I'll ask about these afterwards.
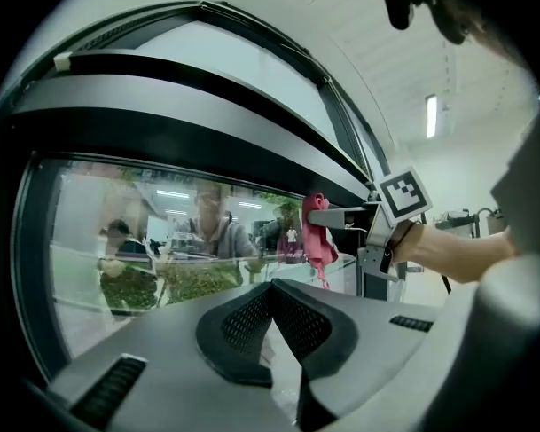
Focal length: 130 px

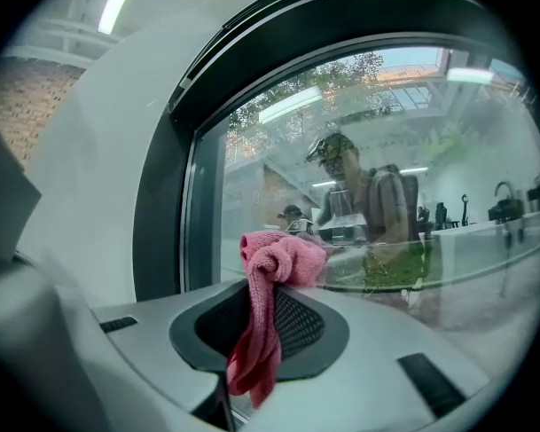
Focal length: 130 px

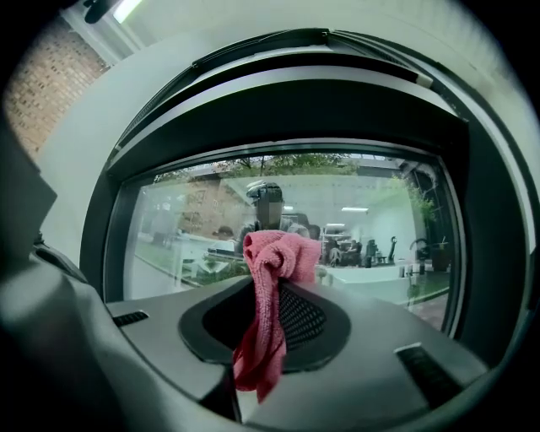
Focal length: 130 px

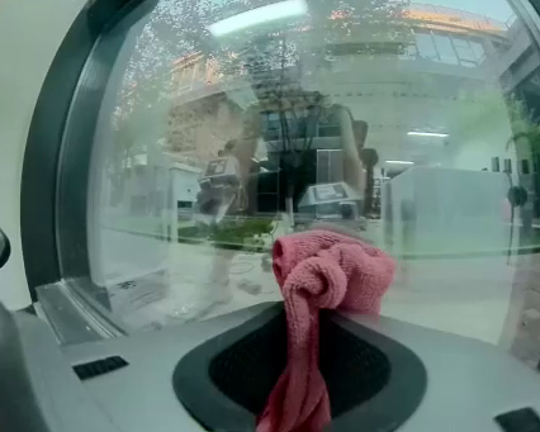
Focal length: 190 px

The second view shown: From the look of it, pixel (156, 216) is 0.22 m from the camera.
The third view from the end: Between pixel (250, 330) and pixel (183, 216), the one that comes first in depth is pixel (250, 330).
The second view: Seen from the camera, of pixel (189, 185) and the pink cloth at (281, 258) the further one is pixel (189, 185).
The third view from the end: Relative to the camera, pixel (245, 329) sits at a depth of 0.09 m.
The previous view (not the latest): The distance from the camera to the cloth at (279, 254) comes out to 0.09 m.
